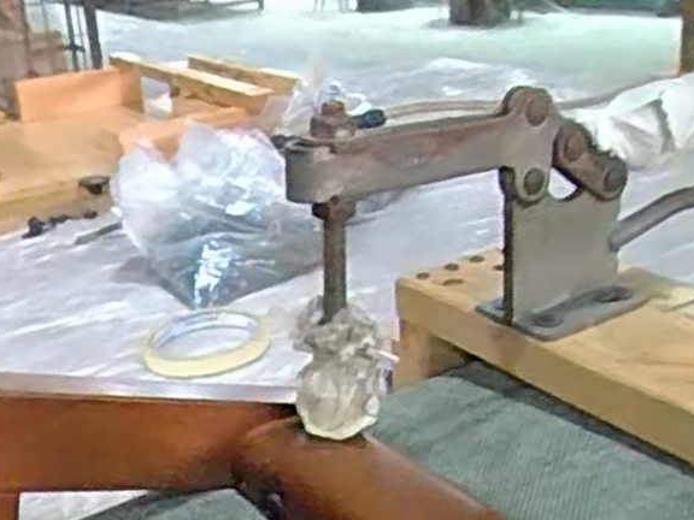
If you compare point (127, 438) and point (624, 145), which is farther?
point (624, 145)

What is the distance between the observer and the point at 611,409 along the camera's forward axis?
1.296 ft

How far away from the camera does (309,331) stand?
378mm

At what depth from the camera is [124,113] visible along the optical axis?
4.774 feet

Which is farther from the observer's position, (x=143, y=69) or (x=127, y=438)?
(x=143, y=69)

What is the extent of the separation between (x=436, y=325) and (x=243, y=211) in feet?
1.184

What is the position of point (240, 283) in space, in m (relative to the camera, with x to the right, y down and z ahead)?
(-0.087, 0.019, 0.761)

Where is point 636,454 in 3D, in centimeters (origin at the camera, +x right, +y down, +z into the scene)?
(11.6, 7.8, 37.8)

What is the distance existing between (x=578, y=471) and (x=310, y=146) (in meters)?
0.167

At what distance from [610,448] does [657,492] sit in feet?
0.110

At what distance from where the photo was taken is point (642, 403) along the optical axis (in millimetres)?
381

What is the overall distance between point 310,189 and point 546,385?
0.154 m

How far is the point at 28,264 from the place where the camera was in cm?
90.7

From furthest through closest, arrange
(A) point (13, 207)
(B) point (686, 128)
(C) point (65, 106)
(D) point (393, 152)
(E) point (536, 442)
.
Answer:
1. (C) point (65, 106)
2. (A) point (13, 207)
3. (B) point (686, 128)
4. (E) point (536, 442)
5. (D) point (393, 152)

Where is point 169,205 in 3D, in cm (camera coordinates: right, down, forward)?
(-15.6, -4.8, 82.0)

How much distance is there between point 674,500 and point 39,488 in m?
0.237

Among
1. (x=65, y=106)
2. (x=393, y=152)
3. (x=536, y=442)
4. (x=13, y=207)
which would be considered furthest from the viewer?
(x=65, y=106)

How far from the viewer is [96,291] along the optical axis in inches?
32.43

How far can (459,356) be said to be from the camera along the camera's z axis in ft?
1.620

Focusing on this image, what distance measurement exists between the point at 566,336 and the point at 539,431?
45mm

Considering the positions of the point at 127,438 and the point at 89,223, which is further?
the point at 89,223

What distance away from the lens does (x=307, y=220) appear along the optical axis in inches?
31.66

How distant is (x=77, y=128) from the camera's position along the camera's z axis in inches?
53.90
